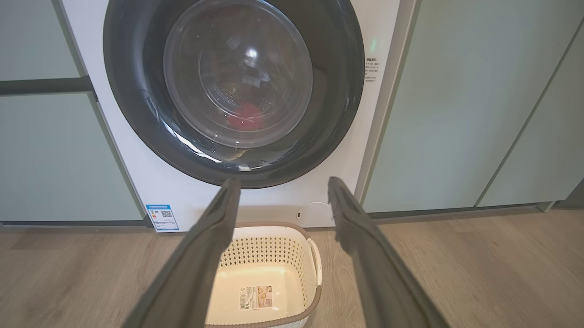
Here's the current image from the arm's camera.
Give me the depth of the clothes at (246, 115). ~20.1 in
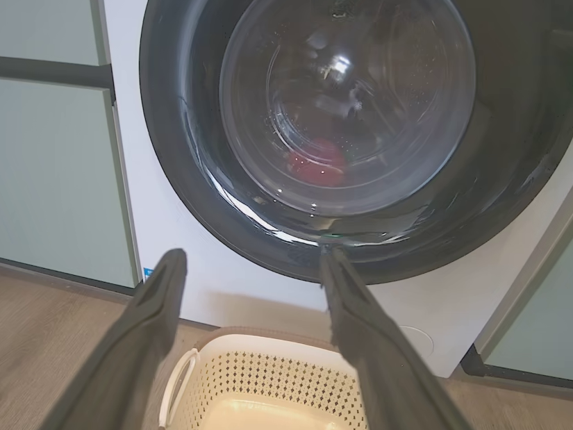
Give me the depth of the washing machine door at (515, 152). ~14.8 in
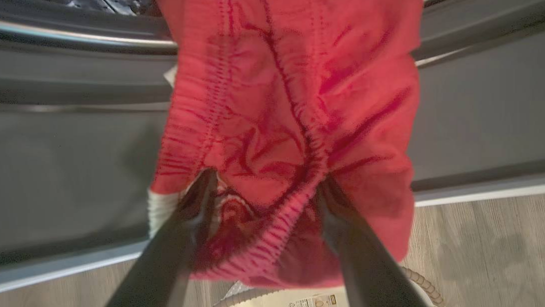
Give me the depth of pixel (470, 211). ~18.0 in
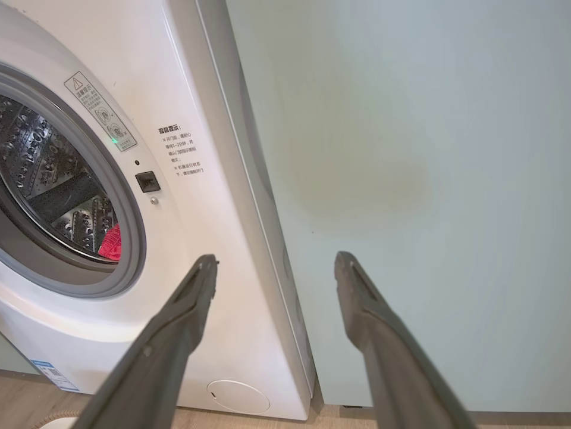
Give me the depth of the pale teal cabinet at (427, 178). ~9.9 in
